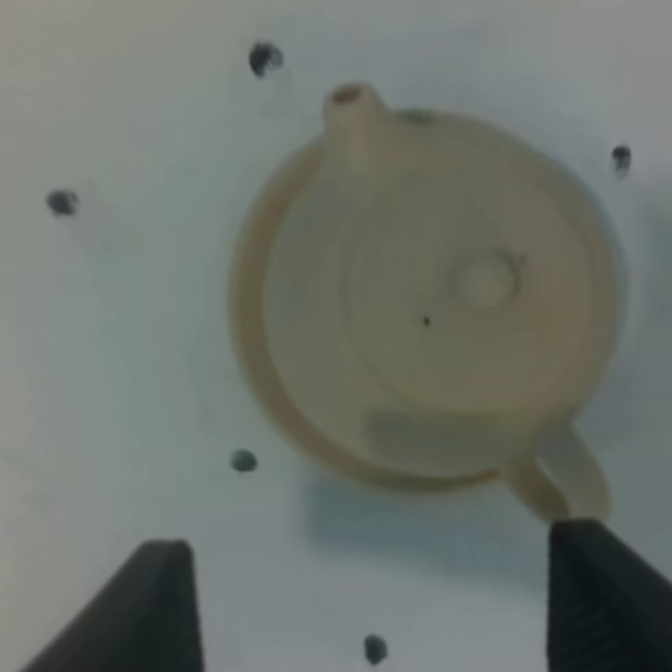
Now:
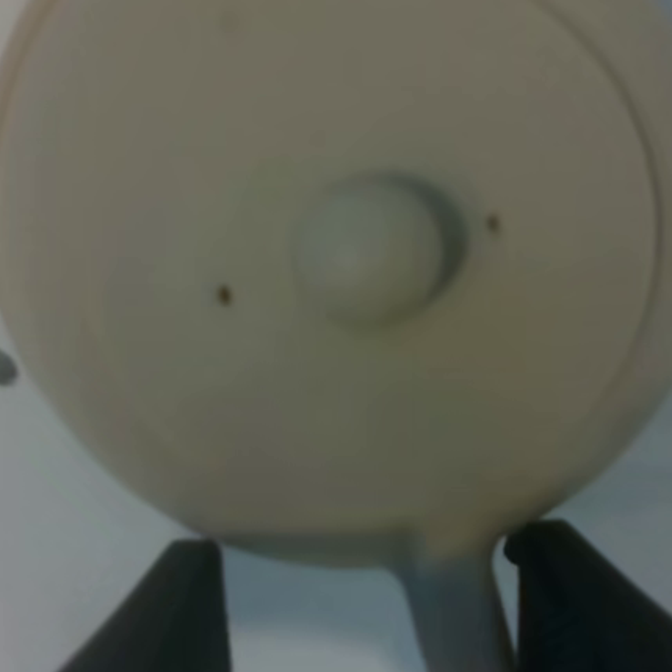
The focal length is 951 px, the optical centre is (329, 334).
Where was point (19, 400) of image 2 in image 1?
[263, 478]
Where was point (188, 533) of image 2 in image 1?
[377, 537]
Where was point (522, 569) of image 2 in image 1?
on the gripper
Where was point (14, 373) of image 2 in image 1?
[257, 462]
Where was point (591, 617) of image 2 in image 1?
on the gripper
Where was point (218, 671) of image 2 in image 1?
on the gripper
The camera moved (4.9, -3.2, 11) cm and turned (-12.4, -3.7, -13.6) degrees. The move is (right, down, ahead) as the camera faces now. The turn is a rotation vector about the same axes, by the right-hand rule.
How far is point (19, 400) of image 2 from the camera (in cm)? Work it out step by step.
Match in image 1: (263, 478)
Lens distortion: small
With the camera's turn undone = (263, 478) rotated by (12.4, 3.7, 13.6) degrees = (317, 261)
Parallax in x = 317 - 19 = 298 px
Pixels from centre = 317 - 329 = -12 px
Depth = (focal length × move right - pixels from centre × move ahead) / parallax = (951 × 4.9 - (-12) × 11) / 298 = (4659.9 - (-132)) / 298 = 4791.9 / 298 = 16.1 cm
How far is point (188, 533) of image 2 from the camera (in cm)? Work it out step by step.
Match in image 1: (377, 537)
Lens distortion: small
With the camera's turn undone = (377, 537) rotated by (12.4, 3.7, 13.6) degrees = (413, 343)
Parallax in x = 413 - 188 = 225 px
Pixels from centre = 413 - 329 = 84 px
Depth = (focal length × move right - pixels from centre × move ahead) / parallax = (951 × 4.9 - 84 × 11) / 225 = (4659.9 - 924) / 225 = 3735.9 / 225 = 16.6 cm
